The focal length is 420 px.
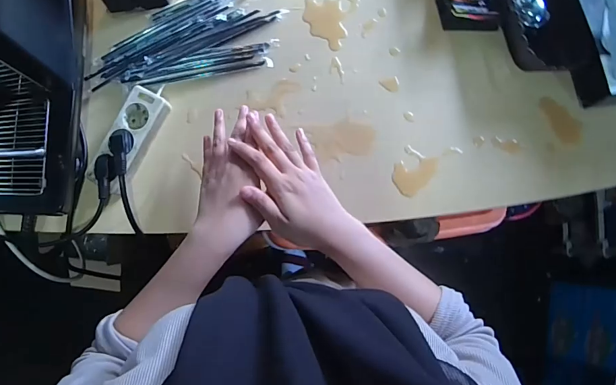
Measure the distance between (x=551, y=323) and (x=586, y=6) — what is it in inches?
54.53

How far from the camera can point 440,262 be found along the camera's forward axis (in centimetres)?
158.1

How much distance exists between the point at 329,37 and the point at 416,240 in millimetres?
655

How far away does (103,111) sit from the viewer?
538 mm

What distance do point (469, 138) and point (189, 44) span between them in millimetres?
435

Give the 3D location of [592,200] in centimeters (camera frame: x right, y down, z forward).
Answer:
(107.9, 7.2, 128.5)

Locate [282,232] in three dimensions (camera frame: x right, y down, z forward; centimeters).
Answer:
(-2.7, 4.3, 44.7)

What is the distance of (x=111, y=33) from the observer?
561 mm

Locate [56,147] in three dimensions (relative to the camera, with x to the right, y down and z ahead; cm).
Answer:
(-32.4, -5.2, 46.6)

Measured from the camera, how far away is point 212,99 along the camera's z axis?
1.831ft

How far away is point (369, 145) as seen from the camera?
0.572m

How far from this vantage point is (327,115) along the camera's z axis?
56.8 centimetres

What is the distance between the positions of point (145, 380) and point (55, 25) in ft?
1.365

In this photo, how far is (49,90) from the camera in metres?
0.454

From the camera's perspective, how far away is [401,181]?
1.873 feet

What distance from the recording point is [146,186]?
0.546m
